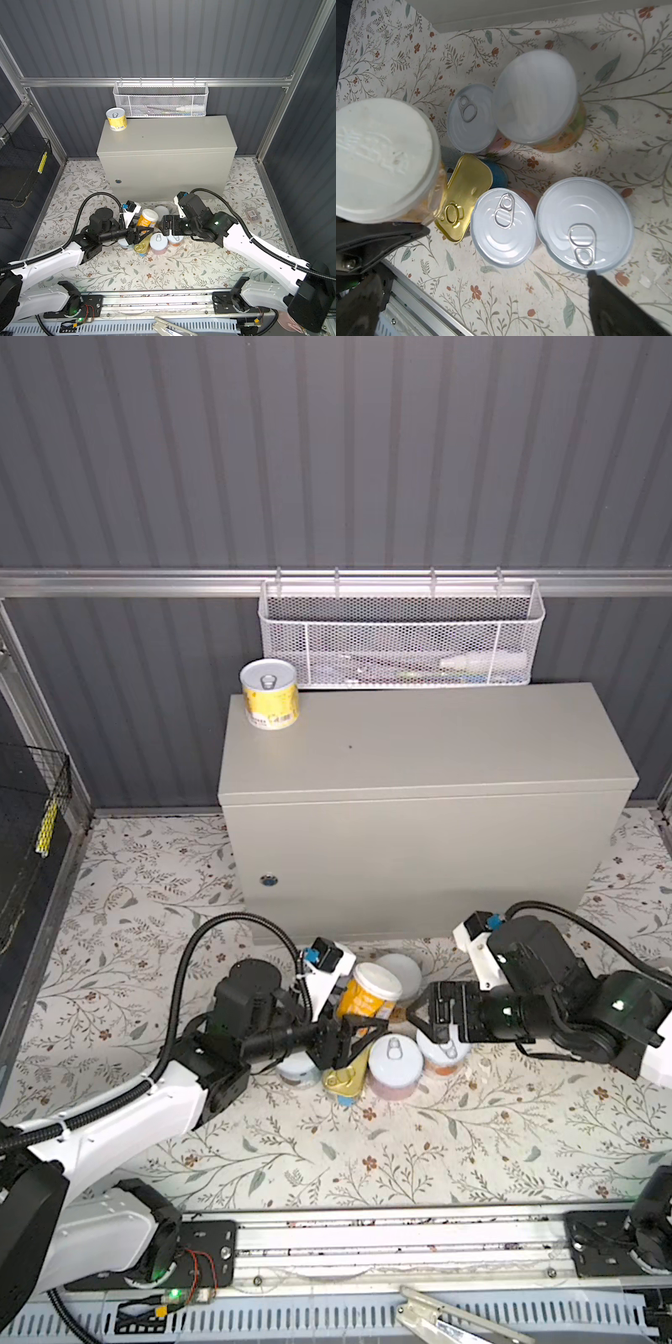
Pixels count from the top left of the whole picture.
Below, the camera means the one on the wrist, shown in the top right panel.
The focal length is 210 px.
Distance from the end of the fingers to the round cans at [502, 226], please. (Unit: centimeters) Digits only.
12
